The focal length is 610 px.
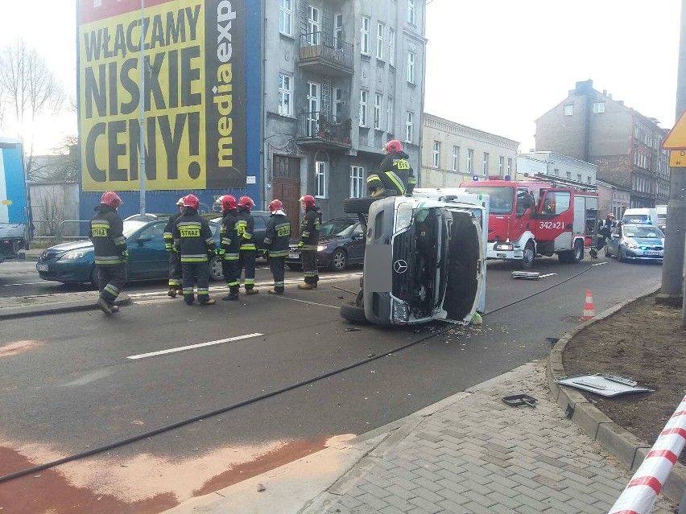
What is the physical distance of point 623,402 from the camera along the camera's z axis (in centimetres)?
543

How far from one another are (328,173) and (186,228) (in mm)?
18386

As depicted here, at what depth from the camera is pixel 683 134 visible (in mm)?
7820

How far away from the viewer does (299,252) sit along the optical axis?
17.2 m

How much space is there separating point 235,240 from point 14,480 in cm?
809

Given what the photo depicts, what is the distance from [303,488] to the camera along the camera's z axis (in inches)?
152

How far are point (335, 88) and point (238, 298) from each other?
64.8ft

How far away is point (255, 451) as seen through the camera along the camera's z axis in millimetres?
4684

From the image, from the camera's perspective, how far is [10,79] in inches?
1581

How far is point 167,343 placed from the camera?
8070mm

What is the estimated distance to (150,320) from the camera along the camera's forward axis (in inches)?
377

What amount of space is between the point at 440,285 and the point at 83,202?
83.4 feet

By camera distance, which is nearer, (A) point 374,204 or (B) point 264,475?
(B) point 264,475

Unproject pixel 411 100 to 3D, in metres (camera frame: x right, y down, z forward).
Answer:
(3.97, -9.00, 35.22)

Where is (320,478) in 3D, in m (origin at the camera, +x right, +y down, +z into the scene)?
(-0.15, 1.45, 4.02)

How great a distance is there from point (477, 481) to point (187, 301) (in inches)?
318

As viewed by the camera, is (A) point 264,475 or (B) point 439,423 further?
(B) point 439,423

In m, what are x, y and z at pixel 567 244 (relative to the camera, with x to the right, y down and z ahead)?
(7.96, -0.43, 21.70)

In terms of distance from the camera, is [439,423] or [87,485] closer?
[87,485]

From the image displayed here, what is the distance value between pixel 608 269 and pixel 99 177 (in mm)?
22822

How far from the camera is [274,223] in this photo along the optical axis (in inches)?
490

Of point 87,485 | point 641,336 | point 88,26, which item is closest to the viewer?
point 87,485

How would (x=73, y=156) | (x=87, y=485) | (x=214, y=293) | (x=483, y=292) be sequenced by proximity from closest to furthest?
1. (x=87, y=485)
2. (x=483, y=292)
3. (x=214, y=293)
4. (x=73, y=156)
